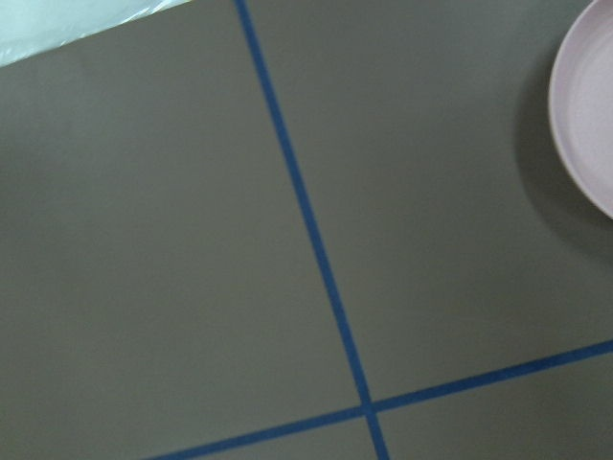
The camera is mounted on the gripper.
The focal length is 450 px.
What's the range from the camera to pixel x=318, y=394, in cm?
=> Maybe 39.2 centimeters.
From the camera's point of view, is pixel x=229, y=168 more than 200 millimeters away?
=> Yes.
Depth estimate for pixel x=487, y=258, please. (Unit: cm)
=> It's about 38.5 centimeters away.
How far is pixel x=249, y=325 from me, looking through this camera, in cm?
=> About 39.8 centimeters.
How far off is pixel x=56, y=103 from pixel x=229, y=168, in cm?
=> About 17.8 centimeters.
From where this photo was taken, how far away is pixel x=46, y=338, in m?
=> Close to 0.412 meters.
